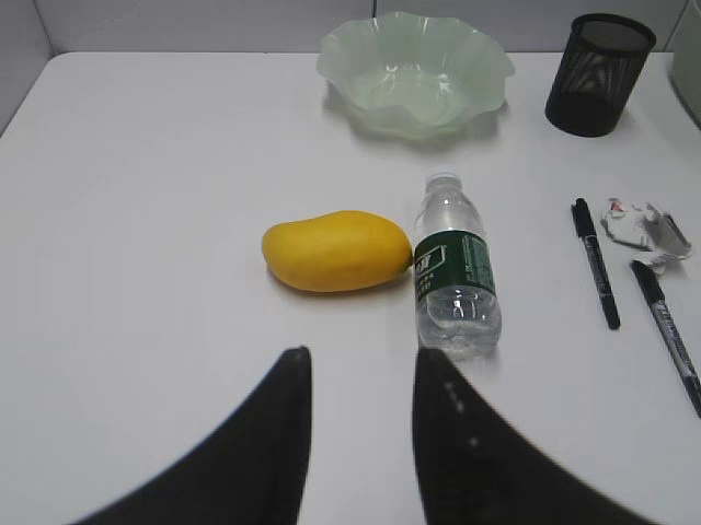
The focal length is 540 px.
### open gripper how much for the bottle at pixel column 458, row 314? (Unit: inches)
2.2 inches.

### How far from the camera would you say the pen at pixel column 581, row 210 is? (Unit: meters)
0.504 meters.

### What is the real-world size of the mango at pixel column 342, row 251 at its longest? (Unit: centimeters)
11.2 centimeters.

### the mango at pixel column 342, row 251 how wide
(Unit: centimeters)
6.3 centimeters.

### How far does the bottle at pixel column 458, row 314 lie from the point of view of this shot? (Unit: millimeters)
373 millimeters.

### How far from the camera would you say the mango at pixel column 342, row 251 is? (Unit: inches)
16.0 inches.

